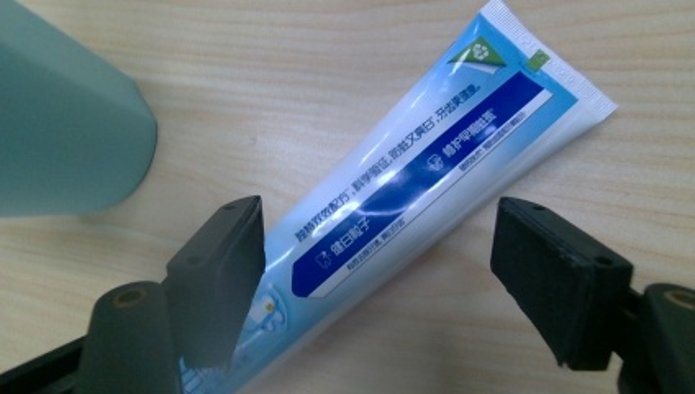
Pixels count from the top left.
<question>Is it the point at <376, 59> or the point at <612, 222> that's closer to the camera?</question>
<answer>The point at <612, 222></answer>
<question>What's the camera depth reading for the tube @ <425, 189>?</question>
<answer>11 centimetres</answer>
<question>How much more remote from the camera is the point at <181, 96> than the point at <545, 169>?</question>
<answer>4 centimetres</answer>
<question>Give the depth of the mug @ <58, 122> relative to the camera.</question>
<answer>12 centimetres</answer>
